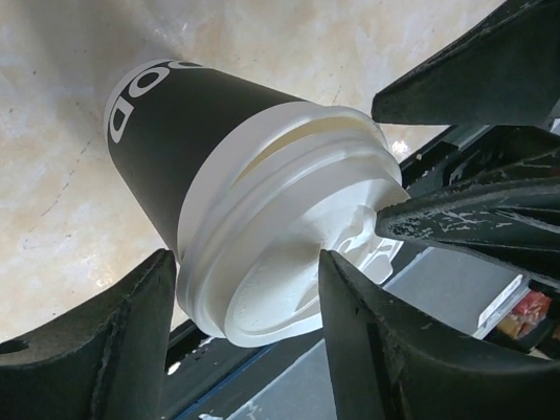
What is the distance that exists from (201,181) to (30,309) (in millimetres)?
157

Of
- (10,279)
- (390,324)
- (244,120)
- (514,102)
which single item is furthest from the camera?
(10,279)

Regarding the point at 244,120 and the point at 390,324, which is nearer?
the point at 390,324

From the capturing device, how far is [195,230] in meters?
0.135

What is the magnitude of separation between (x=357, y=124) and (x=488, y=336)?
3.084 ft

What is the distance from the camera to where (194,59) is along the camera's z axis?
8.74 inches

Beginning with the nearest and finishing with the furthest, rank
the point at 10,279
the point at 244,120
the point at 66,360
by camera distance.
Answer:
1. the point at 66,360
2. the point at 244,120
3. the point at 10,279

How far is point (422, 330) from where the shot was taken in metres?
0.085

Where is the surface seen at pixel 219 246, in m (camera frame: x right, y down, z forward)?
(-0.018, 0.011, 0.130)

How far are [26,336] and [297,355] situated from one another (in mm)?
391

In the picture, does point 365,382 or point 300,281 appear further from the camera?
point 300,281

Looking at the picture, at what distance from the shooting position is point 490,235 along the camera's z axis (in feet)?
0.461

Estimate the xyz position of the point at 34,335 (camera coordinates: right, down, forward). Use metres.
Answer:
(-0.045, 0.023, 0.079)

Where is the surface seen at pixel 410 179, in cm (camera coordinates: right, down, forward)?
(12.0, -2.8, 42.9)

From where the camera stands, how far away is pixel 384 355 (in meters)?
0.081

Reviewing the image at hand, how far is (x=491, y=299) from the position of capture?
816mm

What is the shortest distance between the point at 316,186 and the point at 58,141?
0.431ft

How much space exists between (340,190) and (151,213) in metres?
0.074

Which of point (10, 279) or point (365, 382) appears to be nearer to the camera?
point (365, 382)

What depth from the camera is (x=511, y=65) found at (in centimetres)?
15.1

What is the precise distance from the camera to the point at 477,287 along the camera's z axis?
727 millimetres

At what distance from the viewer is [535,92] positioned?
0.159m

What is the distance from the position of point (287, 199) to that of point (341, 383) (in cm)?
5.1
